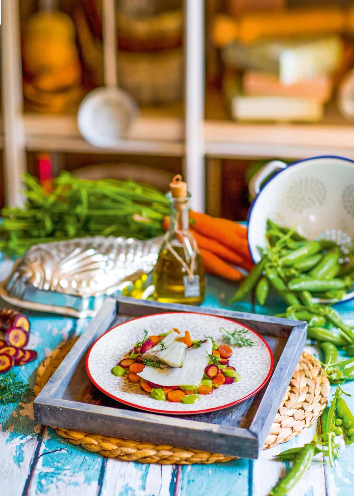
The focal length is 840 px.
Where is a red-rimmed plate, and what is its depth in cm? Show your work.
Pixel: (197, 329)
Edges: (86, 361), (272, 364)
Apparent size = √((272 - 86)² + (364 - 361)²) = 186 px
Actual size ≈ 25.6 cm
Depth = focal length · actual size / apparent size = 840 · 25.6 / 186 = 115.6 cm
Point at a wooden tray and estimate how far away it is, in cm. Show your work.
Pixel: (157, 428)
Edges: (37, 396), (288, 384)
Apparent size = √((288 - 37)² + (396 - 384)²) = 251 px
Actual size ≈ 31.9 cm
Depth = focal length · actual size / apparent size = 840 · 31.9 / 251 = 106.8 cm
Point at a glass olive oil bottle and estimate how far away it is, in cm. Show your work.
Pixel: (179, 255)
Edges: (178, 174), (180, 302)
Apparent size = √((180 - 178)² + (302 - 174)²) = 128 px
Actual size ≈ 21.1 cm
Depth = focal length · actual size / apparent size = 840 · 21.1 / 128 = 138.5 cm
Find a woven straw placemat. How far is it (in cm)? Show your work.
Pixel: (282, 427)
Edges: (54, 427), (324, 407)
Apparent size = √((324 - 54)² + (427 - 407)²) = 271 px
Actual size ≈ 35.6 cm
Depth = focal length · actual size / apparent size = 840 · 35.6 / 271 = 110.3 cm
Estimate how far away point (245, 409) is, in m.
1.08
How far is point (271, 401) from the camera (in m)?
1.06
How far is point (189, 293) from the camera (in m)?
1.40
